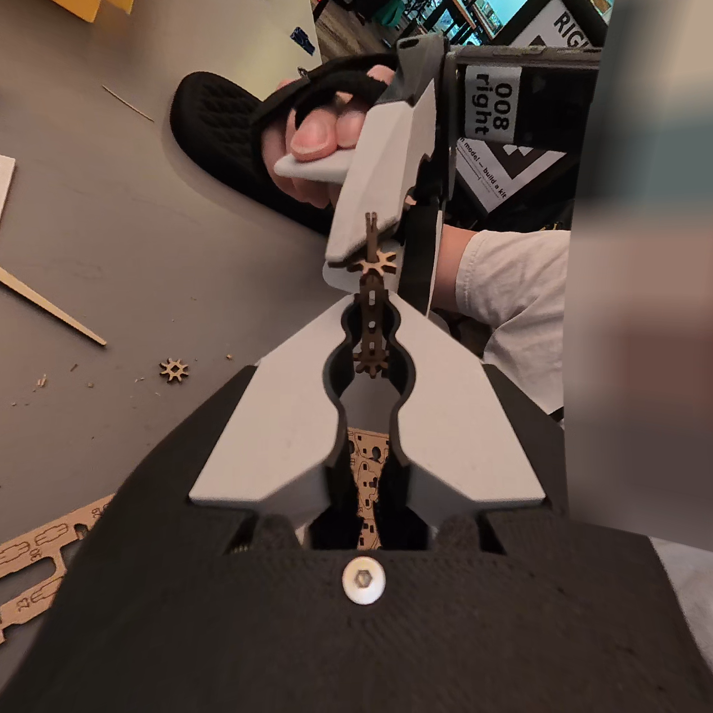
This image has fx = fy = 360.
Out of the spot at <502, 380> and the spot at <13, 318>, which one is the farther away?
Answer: spot at <13, 318>
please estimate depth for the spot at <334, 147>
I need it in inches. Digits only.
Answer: 5.4
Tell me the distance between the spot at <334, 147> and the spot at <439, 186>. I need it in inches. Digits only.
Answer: 2.8
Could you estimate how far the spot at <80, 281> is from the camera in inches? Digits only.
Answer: 7.8
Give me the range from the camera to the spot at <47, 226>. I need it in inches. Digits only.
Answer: 7.8
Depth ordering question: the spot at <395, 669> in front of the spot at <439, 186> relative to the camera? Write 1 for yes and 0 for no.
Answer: 1
